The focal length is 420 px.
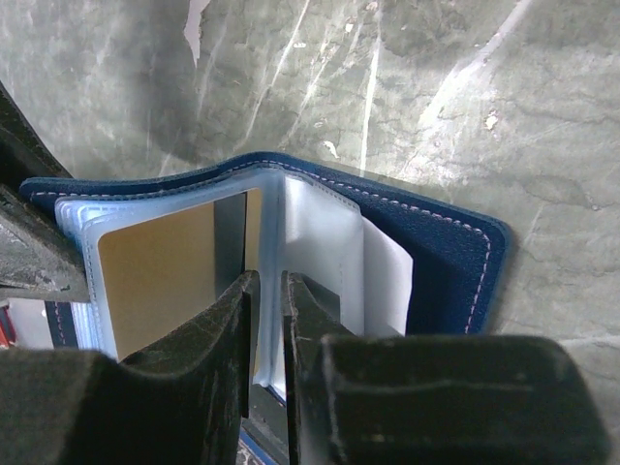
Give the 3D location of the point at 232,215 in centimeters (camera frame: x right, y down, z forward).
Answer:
(-2.6, -0.6, 13.8)

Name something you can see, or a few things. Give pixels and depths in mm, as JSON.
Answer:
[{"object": "tan card", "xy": [159, 276], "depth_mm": 131}, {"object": "white card", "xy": [387, 276], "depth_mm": 120}, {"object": "card holder", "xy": [440, 257], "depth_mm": 109}]

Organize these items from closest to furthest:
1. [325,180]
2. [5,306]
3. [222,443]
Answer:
[222,443] → [325,180] → [5,306]

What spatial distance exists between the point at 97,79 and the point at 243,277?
0.497ft

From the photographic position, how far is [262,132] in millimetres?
144

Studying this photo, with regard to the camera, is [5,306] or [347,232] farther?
[5,306]

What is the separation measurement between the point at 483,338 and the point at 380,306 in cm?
9.0

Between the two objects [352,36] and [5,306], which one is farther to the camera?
[5,306]

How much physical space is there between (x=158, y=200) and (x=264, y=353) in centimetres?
8.0

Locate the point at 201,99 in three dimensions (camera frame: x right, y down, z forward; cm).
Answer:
(-4.3, -5.2, 16.1)

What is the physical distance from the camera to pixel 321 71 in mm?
121

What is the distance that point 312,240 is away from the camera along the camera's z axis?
13.5 cm

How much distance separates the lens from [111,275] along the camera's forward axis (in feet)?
0.393

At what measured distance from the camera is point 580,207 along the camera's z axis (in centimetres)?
8.8

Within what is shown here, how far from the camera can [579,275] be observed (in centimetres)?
9.2

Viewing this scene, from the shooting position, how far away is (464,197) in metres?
0.104

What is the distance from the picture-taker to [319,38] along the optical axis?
0.118m

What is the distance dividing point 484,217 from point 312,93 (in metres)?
0.060
